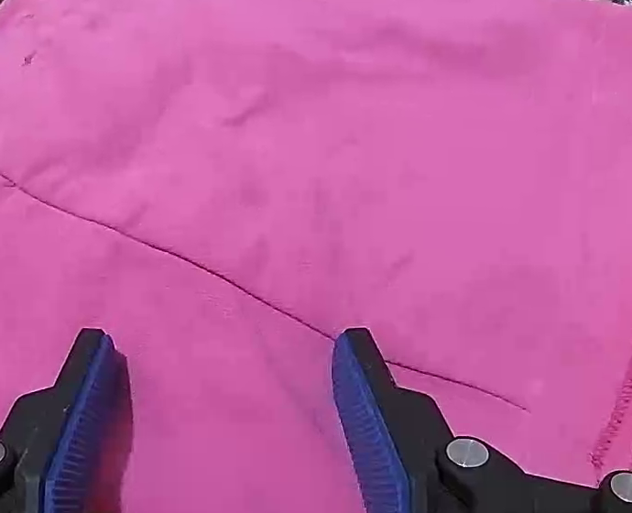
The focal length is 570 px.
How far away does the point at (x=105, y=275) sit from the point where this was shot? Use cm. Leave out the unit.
12.7

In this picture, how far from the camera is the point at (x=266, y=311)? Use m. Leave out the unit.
0.126

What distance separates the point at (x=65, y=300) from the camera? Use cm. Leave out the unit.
12.2

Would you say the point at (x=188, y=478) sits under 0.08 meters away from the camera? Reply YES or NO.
NO

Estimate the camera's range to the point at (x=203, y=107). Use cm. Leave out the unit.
15.8

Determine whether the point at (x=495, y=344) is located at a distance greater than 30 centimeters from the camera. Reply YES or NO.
NO

